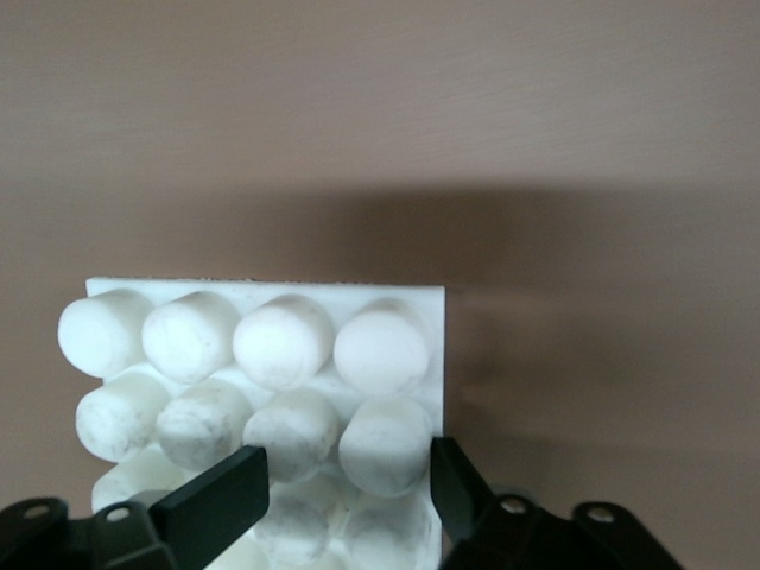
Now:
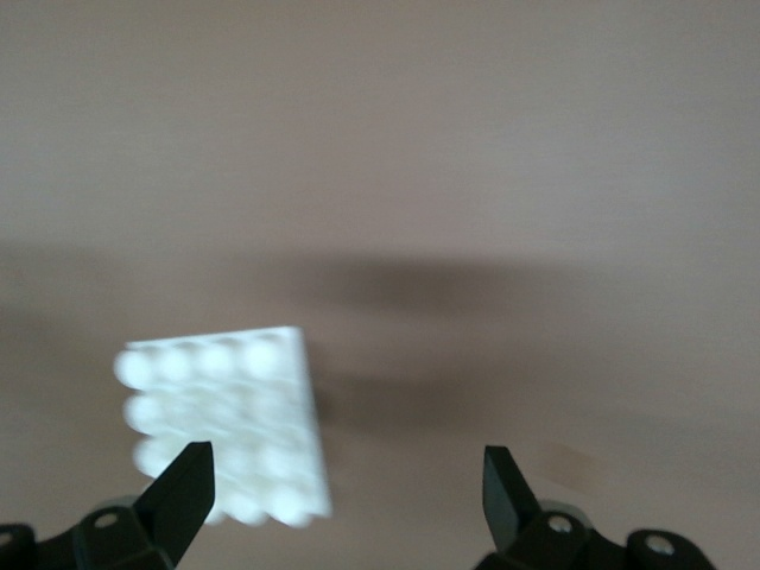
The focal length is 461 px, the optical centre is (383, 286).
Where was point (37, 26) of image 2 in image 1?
out of view
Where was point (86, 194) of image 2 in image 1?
out of view
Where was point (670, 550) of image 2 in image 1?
on the gripper
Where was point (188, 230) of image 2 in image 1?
out of view
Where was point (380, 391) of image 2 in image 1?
out of view
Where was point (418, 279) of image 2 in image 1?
out of view
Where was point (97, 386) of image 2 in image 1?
out of view
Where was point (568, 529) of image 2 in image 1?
on the gripper
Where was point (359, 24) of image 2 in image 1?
out of view
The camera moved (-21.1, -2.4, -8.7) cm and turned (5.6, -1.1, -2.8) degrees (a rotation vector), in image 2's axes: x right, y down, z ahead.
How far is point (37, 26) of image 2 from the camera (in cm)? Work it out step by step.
In image 1: out of view, so can't triangulate
Estimated depth ≈ 30.7 cm
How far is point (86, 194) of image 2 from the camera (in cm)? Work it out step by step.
In image 1: out of view, so can't triangulate
Estimated depth ≈ 31.5 cm
